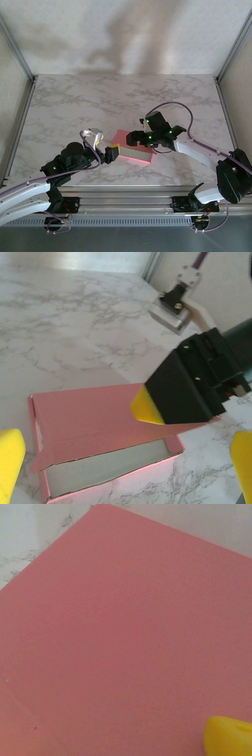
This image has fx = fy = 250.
**aim check on the pink lid at (132, 636), tolerance 4 cm**
Yes.

**Suppose you drive the end effector forward by 3 cm. Would you still come up short of the pink lid at (132, 636)?**
Yes.

